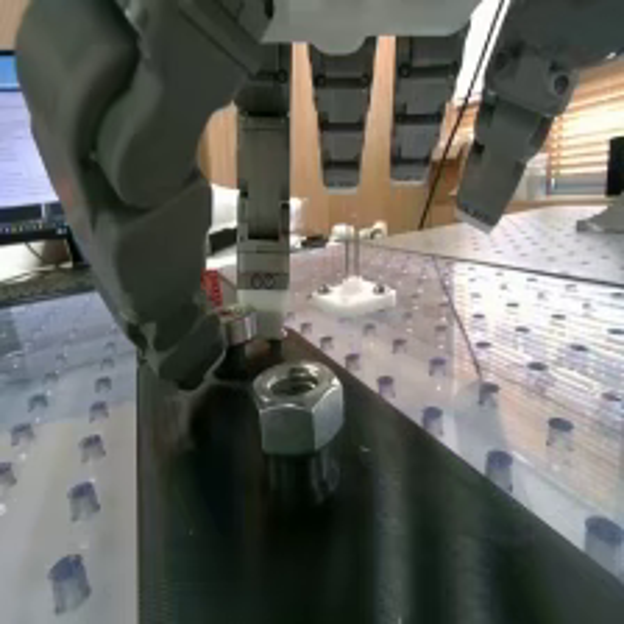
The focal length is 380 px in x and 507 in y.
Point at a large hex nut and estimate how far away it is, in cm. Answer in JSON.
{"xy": [299, 405], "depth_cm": 7.6}
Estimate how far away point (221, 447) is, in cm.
10.0
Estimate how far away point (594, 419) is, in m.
0.108
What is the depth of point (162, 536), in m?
0.075
